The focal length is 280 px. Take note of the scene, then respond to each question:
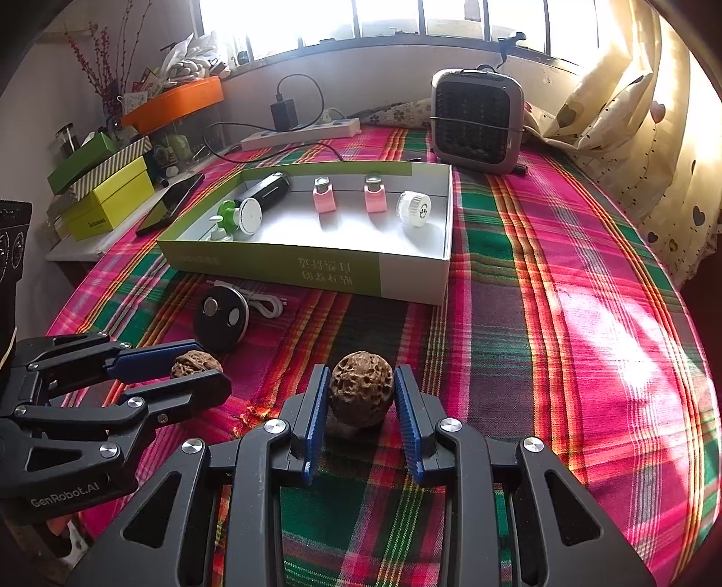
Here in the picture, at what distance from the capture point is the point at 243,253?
17.4cm

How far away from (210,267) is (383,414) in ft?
0.57

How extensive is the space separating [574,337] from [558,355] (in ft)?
0.07

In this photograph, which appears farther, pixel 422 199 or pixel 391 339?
pixel 422 199

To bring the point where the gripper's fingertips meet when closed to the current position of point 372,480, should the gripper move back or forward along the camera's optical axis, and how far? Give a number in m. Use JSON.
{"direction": "back", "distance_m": 0.029}

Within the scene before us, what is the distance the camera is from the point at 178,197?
1.124ft

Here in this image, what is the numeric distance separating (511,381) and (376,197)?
0.18 metres

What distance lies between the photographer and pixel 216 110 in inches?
20.65

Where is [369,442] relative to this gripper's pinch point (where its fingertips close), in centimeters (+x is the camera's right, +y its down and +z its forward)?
(0.4, 2.6, -1.6)

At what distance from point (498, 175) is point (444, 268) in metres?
0.24

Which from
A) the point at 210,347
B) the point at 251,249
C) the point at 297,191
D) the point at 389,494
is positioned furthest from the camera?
the point at 297,191

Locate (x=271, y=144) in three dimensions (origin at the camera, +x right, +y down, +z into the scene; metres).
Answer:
(-0.181, -0.329, 0.490)

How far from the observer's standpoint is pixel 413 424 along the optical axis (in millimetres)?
80

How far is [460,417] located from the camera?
0.12 meters

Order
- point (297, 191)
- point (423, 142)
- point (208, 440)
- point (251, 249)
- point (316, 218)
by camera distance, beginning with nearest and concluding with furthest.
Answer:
point (208, 440) < point (251, 249) < point (316, 218) < point (297, 191) < point (423, 142)

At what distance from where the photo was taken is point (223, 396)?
0.381 feet

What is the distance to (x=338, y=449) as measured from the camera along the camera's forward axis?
112 mm

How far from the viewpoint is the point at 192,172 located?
1.629 ft

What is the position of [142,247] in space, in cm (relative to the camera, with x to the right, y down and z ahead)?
(-28.4, -7.3, 27.8)

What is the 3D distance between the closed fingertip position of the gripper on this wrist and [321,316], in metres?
0.05

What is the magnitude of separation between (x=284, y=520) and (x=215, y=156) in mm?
722

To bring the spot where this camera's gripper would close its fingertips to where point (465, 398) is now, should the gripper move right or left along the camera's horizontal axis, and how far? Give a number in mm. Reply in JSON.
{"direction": "right", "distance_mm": 51}

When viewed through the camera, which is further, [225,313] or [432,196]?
[432,196]

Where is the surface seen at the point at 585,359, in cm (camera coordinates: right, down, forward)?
(13.5, 3.4, 12.2)

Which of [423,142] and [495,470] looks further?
[423,142]

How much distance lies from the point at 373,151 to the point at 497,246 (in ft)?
0.88

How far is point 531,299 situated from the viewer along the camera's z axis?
0.517ft
